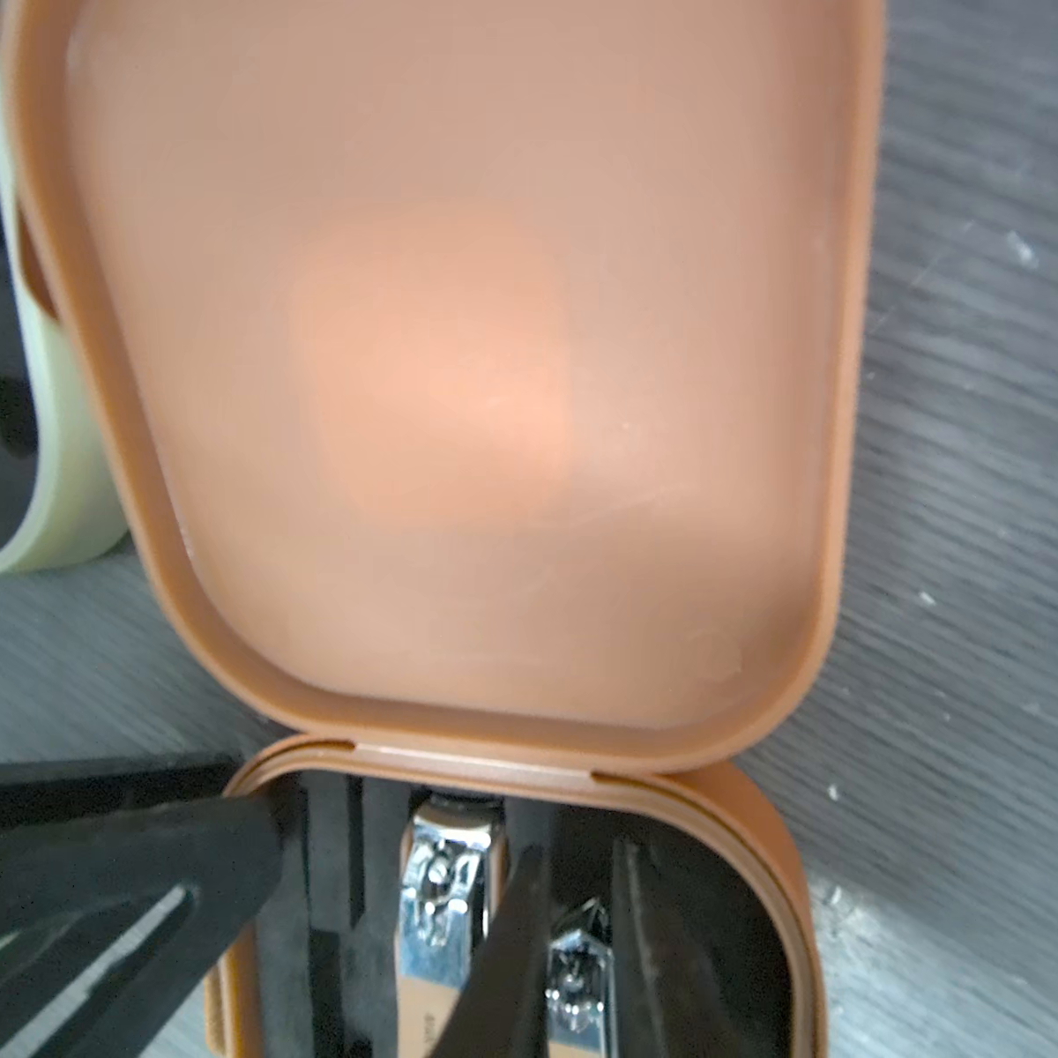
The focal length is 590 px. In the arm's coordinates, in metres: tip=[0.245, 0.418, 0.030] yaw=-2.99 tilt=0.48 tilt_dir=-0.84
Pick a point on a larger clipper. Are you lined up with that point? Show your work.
Larger clipper: pixel (443, 888)
Going straight down, the gripper lands at: (610, 870)
Gap right in the picture ~ -0.025 m
Gap up in the picture ~ -0.003 m
Picture right, in the arm's axes = (cos(yaw), sin(yaw)) = (cos(-2.99), sin(-2.99)) = (-0.989, -0.151)
Picture up, in the arm's axes = (-sin(yaw), cos(yaw)) = (0.151, -0.989)
Move = gap right * picture right + gap up * picture up = -0.025 * (-0.989, -0.151) + (-0.003) * (0.151, -0.989) = (0.024, 0.007) m
Target = tip + move = (0.245, 0.418) + (0.024, 0.007) = (0.269, 0.425) m
Length of the move = sqrt(0.024**2 + 0.007**2) = 0.025 m
Lined up (within 0.02 m)? 0.025 >= 0.02, so no
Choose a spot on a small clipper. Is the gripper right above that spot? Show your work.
Small clipper: pixel (576, 980)
Going straight down, the gripper lands at: (610, 870)
Gap right in the picture ~ -0.003 m
Gap up in the picture ~ -0.016 m
Picture right, in the arm's axes = (cos(yaw), sin(yaw)) = (cos(-2.99), sin(-2.99)) = (-0.989, -0.151)
Picture up, in the arm's axes = (-sin(yaw), cos(yaw)) = (0.151, -0.989)
Move = gap right * picture right + gap up * picture up = -0.003 * (-0.989, -0.151) + (-0.016) * (0.151, -0.989) = (0.001, 0.016) m
Target = tip + move = (0.245, 0.418) + (0.001, 0.016) = (0.246, 0.434) m
Length of the move = sqrt(0.001**2 + 0.016**2) = 0.016 m
Lined up (within 0.02 m)? 0.016 < 0.02, so yes
